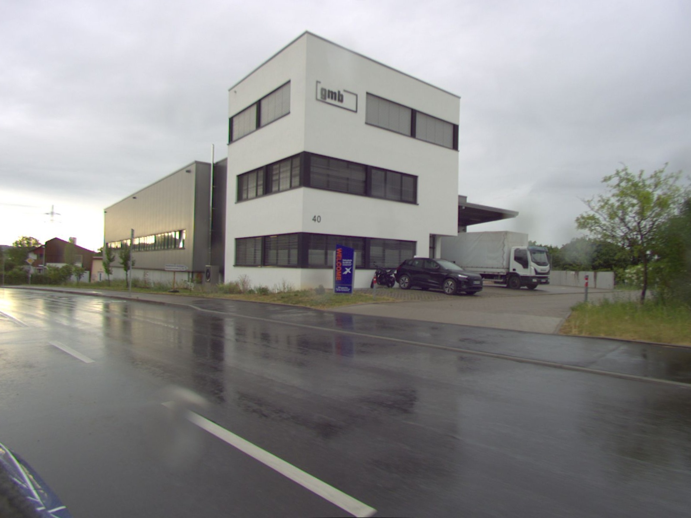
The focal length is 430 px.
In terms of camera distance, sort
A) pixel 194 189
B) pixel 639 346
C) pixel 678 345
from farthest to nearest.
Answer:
pixel 194 189 → pixel 639 346 → pixel 678 345

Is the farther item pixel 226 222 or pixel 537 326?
pixel 226 222

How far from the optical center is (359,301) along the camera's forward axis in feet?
51.3

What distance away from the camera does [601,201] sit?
1100cm

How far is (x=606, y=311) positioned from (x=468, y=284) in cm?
889

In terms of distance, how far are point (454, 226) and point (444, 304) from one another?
1248 centimetres

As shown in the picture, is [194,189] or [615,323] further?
[194,189]

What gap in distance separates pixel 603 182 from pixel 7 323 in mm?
16484

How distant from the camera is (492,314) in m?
11.7

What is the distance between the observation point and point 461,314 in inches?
473

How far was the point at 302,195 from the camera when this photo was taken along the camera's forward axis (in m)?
20.1

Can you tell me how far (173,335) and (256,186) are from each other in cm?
930

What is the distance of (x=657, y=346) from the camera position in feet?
24.7

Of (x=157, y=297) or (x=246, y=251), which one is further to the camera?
(x=246, y=251)

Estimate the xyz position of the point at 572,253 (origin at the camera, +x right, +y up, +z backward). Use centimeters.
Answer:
(2456, 57, -4565)

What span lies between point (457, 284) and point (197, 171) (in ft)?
66.0

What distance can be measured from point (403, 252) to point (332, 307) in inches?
405

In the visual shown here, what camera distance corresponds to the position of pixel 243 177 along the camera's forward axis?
83.9ft

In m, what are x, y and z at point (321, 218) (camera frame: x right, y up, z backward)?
(-1.15, 1.88, -20.68)

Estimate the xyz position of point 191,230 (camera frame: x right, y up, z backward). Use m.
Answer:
(-10.56, 1.91, -30.15)

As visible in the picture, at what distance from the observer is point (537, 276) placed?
24.7m

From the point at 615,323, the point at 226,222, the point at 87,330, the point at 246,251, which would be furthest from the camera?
the point at 226,222

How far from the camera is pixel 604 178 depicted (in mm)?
10840
